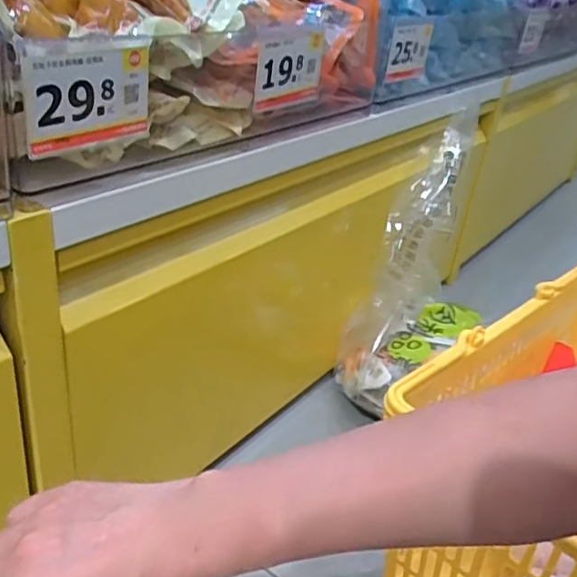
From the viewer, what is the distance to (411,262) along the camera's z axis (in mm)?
829

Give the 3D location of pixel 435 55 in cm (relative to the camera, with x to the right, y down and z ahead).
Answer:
(19.0, -30.2, 81.6)

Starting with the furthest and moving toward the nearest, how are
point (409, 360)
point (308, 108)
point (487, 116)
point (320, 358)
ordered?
point (487, 116) > point (320, 358) > point (409, 360) > point (308, 108)

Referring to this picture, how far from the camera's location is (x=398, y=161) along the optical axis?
0.82 m

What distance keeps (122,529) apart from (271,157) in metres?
0.38

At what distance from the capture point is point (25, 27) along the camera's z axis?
39.6 centimetres

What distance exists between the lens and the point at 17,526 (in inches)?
13.02

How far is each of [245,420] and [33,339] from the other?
470 mm

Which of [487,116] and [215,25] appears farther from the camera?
[487,116]

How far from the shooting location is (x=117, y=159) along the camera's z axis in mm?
438

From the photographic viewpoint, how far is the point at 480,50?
919mm

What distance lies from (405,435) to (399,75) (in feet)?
1.72

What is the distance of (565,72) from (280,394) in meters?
0.94

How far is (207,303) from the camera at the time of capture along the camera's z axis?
2.711 feet

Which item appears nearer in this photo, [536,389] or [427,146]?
[536,389]

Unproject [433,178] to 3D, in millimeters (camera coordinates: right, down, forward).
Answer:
(198, -149, 859)

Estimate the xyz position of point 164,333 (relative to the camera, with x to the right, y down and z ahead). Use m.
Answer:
(-0.161, 0.059, 0.819)

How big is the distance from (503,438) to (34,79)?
316mm

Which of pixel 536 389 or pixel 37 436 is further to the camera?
pixel 37 436

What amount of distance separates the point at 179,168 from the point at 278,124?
0.13m

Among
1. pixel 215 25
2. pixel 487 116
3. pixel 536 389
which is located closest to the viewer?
pixel 536 389

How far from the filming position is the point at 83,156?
1.378 ft

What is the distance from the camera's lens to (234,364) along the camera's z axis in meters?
0.86
